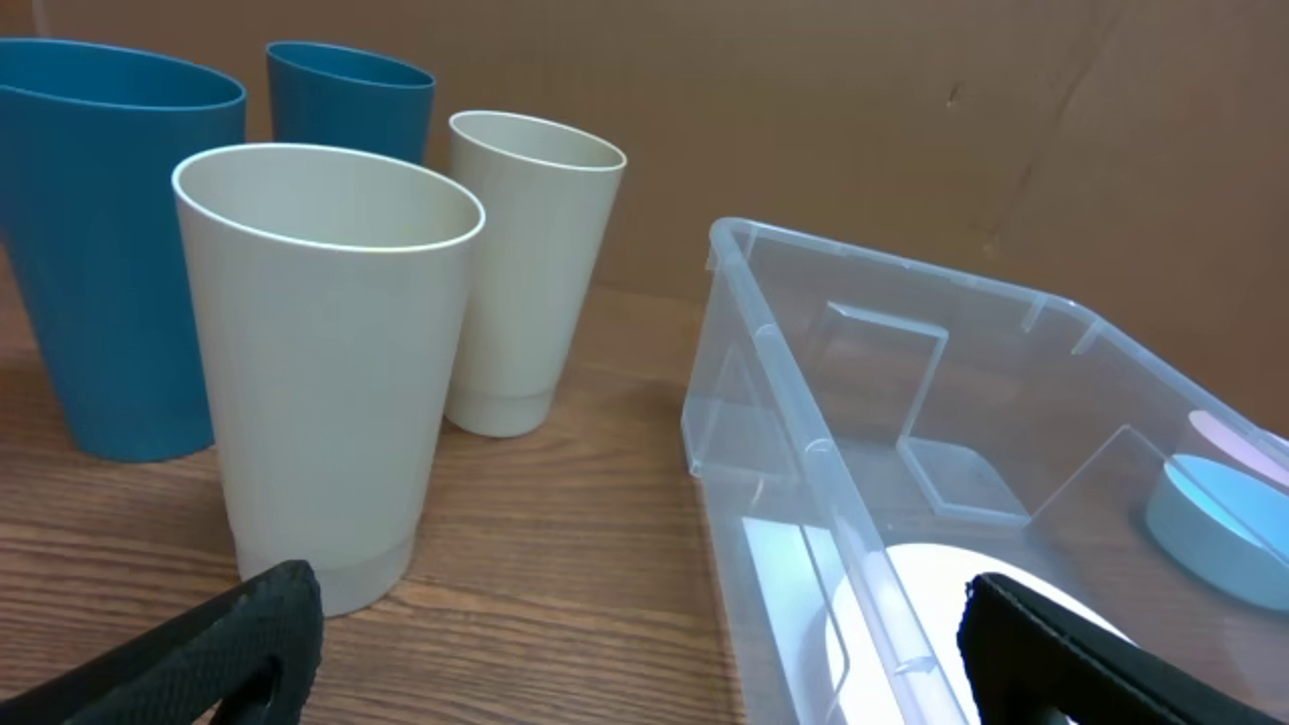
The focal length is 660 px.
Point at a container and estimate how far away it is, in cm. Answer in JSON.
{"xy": [941, 433], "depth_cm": 49.2}
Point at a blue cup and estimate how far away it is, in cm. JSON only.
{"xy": [113, 111], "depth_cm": 22.1}
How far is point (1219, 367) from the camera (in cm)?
69.7
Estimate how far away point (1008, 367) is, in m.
0.46
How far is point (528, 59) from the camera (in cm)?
52.4
